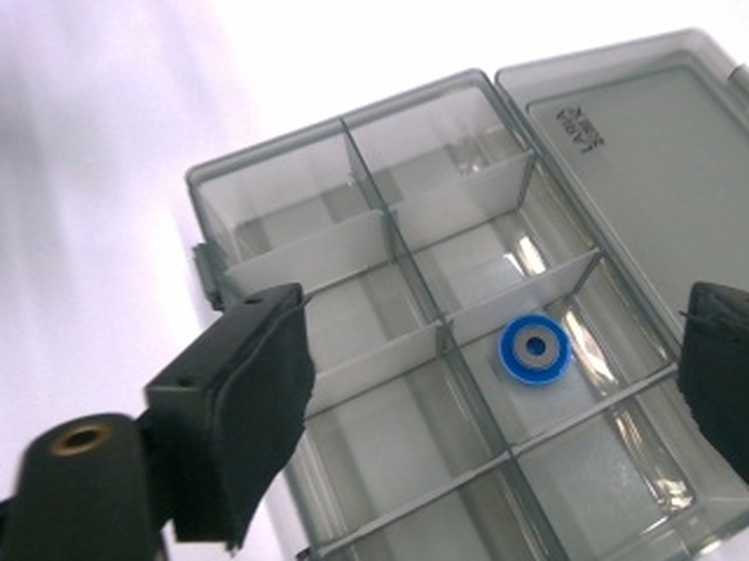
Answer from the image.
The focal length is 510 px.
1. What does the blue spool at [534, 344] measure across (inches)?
1.1in.
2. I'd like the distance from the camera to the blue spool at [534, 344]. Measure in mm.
209mm.
